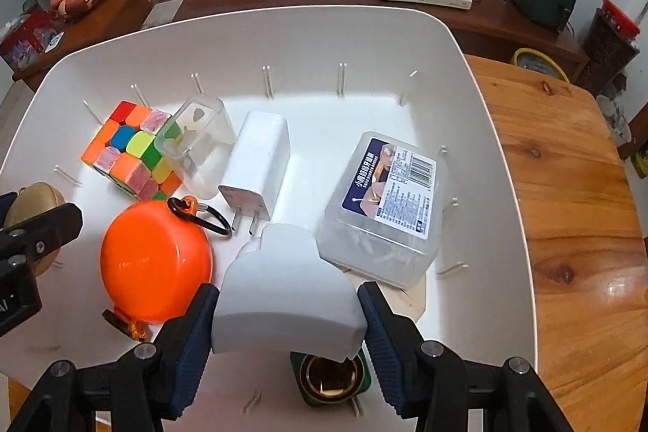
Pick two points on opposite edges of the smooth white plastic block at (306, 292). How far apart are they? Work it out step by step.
Actual size ≈ 4.8 cm
Opposite edges: (221, 287), (357, 295)
Apparent size = √((357 - 221)² + (295 - 287)²) = 136 px
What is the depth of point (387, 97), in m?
0.236
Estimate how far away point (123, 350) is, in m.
0.176
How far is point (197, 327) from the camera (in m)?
0.087
